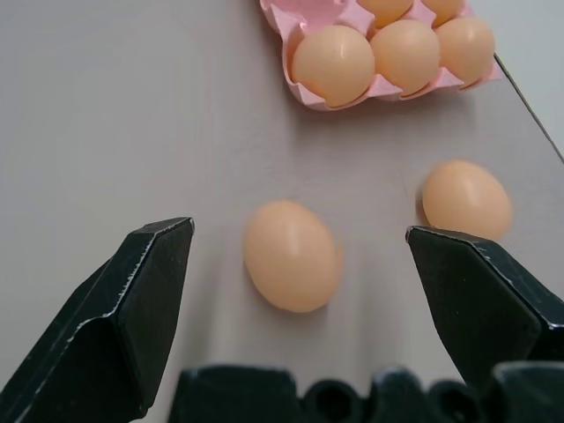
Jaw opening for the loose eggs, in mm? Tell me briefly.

A grasp on the loose eggs requires a jaw opening of about 36 mm.

